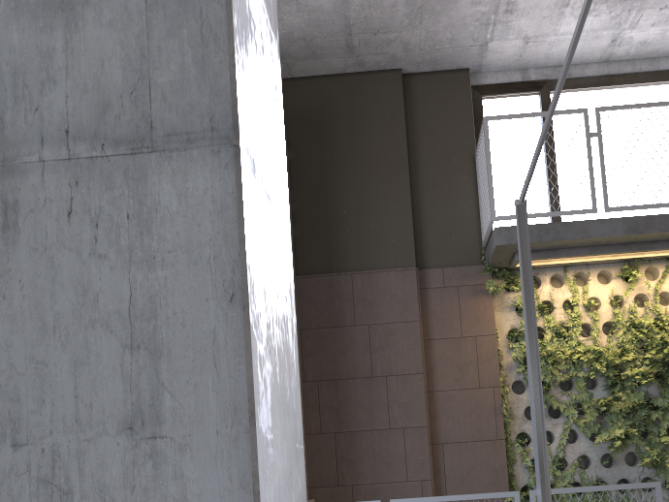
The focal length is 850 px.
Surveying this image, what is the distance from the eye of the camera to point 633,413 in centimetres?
787

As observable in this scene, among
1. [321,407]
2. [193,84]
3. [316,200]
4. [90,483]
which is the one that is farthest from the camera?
[316,200]

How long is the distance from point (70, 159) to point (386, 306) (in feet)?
23.2

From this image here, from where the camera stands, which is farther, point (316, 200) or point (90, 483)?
point (316, 200)

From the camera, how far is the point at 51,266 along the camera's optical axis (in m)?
1.09

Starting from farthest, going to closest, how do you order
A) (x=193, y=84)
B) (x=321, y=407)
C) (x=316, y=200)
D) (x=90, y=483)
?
(x=316, y=200), (x=321, y=407), (x=193, y=84), (x=90, y=483)

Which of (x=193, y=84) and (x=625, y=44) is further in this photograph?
(x=625, y=44)

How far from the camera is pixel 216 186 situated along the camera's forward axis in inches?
43.3

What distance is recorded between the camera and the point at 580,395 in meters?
7.97

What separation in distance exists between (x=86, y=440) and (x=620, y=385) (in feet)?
24.9

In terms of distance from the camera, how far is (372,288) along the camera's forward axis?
817 centimetres

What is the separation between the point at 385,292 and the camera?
8.15 m

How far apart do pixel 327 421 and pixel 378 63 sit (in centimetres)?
348

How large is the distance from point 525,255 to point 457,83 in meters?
4.13

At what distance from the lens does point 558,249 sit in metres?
7.64

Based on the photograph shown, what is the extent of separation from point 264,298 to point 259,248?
0.07 m

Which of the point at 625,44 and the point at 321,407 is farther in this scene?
the point at 625,44

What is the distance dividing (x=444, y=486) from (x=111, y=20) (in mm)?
7153

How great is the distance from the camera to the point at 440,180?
8.54 metres

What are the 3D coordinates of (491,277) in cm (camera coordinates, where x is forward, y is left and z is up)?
(823, -151, -25)

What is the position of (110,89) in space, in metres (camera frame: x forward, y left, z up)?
(1.15, 0.28, 0.20)

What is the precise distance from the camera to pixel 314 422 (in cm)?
788

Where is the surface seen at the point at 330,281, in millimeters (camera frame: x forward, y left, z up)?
(8222, 42, -294)
